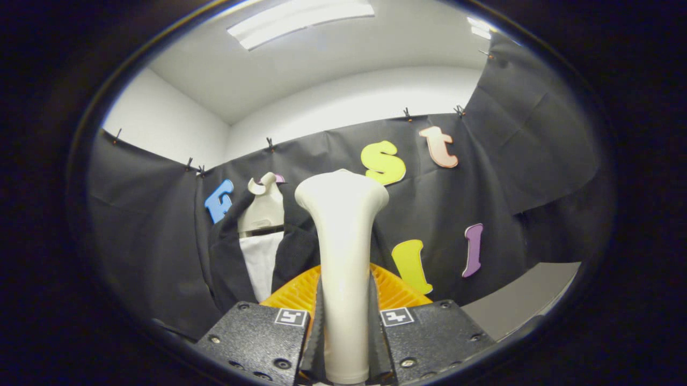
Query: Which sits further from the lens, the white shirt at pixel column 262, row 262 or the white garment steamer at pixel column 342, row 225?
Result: The white shirt
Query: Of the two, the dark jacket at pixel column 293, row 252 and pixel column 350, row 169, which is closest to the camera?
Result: The dark jacket at pixel column 293, row 252
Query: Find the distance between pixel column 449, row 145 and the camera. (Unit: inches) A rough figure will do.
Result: Approximately 30in
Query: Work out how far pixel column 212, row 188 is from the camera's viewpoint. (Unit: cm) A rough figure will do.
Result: Approximately 82cm
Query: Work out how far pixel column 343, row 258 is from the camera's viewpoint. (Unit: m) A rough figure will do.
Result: Approximately 0.11m
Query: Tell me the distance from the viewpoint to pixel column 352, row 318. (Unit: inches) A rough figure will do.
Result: Approximately 3in
